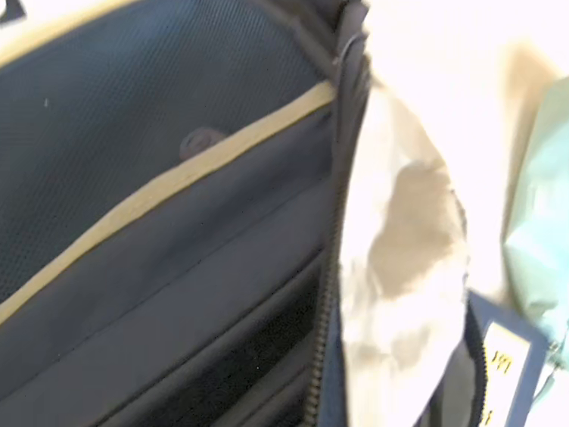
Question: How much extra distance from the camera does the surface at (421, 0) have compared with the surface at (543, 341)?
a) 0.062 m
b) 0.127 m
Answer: a) 0.062 m

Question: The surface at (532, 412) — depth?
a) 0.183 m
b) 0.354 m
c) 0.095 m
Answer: b) 0.354 m

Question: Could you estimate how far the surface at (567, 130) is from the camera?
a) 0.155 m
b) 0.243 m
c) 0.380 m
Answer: c) 0.380 m

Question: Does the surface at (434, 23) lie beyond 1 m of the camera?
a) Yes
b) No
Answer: b) No

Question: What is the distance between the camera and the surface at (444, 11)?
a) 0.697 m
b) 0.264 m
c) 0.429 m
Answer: c) 0.429 m

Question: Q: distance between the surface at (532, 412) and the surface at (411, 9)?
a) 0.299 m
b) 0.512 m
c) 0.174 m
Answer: a) 0.299 m

